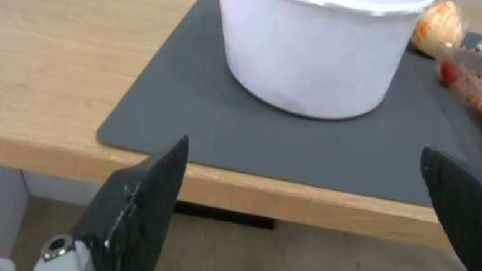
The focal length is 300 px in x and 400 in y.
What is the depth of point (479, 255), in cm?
9.6
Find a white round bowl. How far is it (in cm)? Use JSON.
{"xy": [321, 14], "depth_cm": 22.0}
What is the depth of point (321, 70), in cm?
25.0
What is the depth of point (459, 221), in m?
0.105
